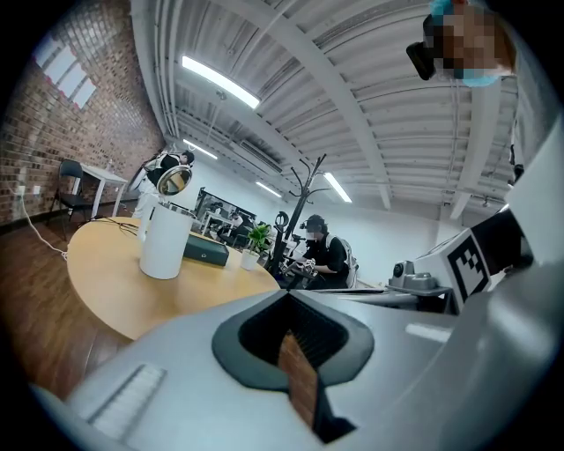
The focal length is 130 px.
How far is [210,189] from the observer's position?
14.559 ft

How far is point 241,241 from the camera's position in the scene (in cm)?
284.4

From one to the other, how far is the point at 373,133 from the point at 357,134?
1.325 feet

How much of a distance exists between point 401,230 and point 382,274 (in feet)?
3.76

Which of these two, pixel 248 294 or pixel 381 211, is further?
pixel 381 211

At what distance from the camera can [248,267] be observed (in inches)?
29.22

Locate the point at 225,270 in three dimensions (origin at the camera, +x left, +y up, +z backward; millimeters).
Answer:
(288, -229, -600)

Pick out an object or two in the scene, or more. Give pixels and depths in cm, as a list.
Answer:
- teapot (167, 240): 30.7 cm

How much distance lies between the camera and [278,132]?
8.194 feet

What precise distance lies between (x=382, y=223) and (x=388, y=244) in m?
0.57

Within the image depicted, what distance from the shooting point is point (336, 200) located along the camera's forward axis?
3.90 m

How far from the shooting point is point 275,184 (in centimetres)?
464.9

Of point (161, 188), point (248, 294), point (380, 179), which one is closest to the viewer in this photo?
point (161, 188)

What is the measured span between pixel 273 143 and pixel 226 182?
9.482 ft

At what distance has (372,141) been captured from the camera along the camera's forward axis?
1.64 metres

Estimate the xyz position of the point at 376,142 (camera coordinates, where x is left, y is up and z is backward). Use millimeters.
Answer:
(-1494, 1328, -1693)

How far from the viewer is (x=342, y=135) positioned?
6.404 ft
